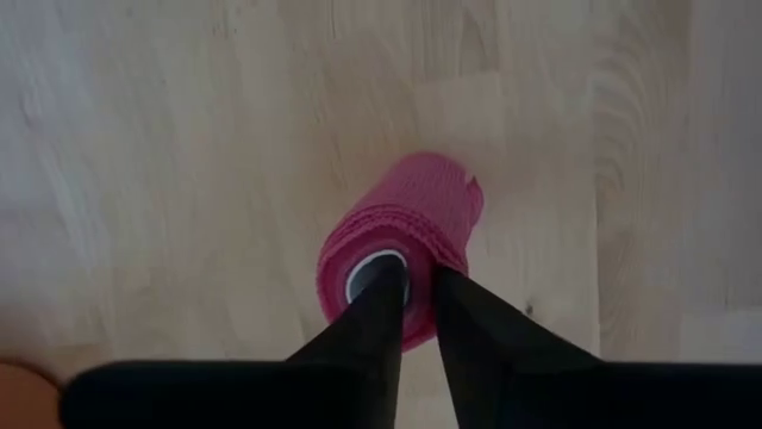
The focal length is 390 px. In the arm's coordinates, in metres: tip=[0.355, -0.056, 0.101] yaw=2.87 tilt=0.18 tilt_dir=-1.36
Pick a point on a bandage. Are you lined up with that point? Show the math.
Bandage: at (399, 248)
Where the gripper would land: (419, 285)
Error right in the image ≈ -0.005 m
Error up in the image ≈ 0.012 m
Image right, in the arm's axes = (cos(yaw), sin(yaw)) = (cos(2.87), sin(2.87)) = (-0.963, 0.268)
Image up, in the arm's axes = (-sin(yaw), cos(yaw)) = (-0.268, -0.963)
Move = error right × image right + error up × image up = -0.005 × (-0.963, 0.268) + 0.012 × (-0.268, -0.963) = (0.002, -0.013) m
Goal = tip + move = (0.355, -0.056) + (0.002, -0.013) = (0.357, -0.069) m
Length of the move = √(0.002² + (-0.013)²) = 0.013 m
Lined up (within 0.02 m)? 0.013 < 0.02, so yes
